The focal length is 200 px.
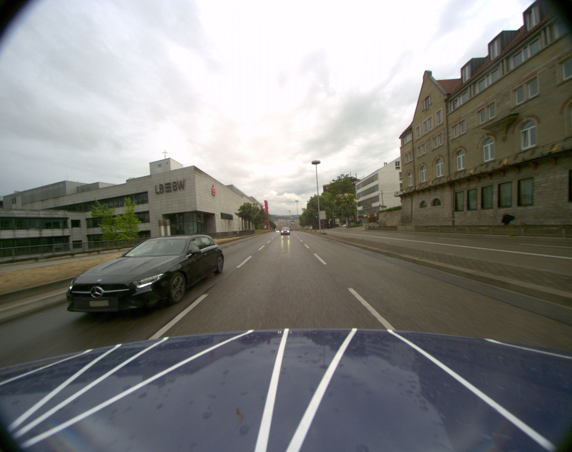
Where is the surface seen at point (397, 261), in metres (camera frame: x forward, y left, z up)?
(8.37, -4.59, -1.38)

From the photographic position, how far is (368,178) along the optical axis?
222 ft

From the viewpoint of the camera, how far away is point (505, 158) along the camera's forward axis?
18790 mm

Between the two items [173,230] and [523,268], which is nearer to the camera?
[523,268]

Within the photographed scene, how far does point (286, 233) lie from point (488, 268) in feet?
104

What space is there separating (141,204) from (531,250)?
161 feet

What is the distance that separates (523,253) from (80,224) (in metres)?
69.7

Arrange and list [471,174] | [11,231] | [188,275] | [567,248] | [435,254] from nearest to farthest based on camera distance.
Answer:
[188,275] < [435,254] < [567,248] < [471,174] < [11,231]

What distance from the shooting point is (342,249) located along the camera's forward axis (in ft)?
43.1

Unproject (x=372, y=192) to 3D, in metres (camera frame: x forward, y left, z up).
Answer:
(65.34, -27.75, 11.60)

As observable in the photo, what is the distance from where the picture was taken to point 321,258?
1022cm

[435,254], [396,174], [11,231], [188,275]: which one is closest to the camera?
[188,275]

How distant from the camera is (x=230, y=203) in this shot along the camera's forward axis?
53708mm

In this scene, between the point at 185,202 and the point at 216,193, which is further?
the point at 216,193

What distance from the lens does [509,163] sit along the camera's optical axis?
18530 mm

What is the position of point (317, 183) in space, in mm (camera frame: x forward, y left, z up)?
(33035, -5005, 7419)

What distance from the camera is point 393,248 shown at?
10991 mm

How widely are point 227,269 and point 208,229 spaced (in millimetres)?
37686

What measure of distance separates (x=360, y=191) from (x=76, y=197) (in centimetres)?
8148

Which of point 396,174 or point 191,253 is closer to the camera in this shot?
point 191,253

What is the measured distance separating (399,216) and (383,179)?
26.7 meters

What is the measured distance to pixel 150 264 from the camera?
451 centimetres

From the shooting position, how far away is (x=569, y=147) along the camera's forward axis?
1454cm
